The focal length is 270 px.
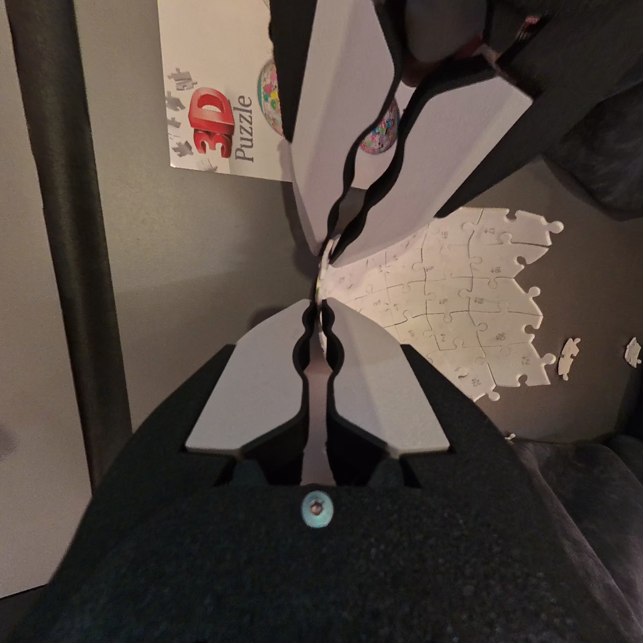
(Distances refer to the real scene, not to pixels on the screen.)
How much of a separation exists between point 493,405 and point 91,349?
32.4 centimetres

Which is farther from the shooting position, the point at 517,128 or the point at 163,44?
the point at 163,44

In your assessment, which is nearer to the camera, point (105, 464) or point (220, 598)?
point (220, 598)

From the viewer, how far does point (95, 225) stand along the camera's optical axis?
5.43 inches

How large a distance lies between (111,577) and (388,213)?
0.12 metres

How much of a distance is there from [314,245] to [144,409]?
138mm

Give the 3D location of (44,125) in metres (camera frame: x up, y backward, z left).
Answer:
(0.091, -0.125, 0.129)

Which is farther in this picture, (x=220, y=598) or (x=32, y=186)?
(x=32, y=186)

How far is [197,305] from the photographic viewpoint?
16.1cm

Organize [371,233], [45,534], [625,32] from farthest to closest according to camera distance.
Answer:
[45,534], [371,233], [625,32]

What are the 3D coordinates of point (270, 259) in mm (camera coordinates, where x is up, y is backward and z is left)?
(39, -171, 32)

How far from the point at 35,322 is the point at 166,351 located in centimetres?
6.0

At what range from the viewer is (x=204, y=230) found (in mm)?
155

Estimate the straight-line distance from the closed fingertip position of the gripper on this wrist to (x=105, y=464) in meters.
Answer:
0.16

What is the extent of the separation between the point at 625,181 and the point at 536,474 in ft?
0.87

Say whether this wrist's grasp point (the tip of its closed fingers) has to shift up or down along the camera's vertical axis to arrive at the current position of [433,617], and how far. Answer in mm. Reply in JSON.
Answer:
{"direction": "down", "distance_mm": 51}

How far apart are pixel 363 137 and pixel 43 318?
0.568 ft

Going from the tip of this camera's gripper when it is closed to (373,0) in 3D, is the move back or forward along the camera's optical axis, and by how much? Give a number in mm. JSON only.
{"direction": "back", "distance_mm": 75}

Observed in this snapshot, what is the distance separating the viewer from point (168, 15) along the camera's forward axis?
0.13 meters

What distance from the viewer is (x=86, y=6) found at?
0.406 feet

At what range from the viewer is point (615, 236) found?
29.0 centimetres

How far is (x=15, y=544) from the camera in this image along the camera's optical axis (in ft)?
0.48

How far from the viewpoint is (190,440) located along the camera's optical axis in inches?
2.54

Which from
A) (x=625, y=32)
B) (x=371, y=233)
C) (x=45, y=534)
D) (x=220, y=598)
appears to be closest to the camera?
(x=220, y=598)

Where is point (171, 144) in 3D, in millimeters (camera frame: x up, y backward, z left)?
(94, -143, 79)

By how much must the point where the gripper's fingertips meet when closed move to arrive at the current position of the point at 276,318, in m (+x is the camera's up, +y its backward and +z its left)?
(-0.009, 0.034, 0.017)

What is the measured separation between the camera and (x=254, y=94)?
15.3 centimetres
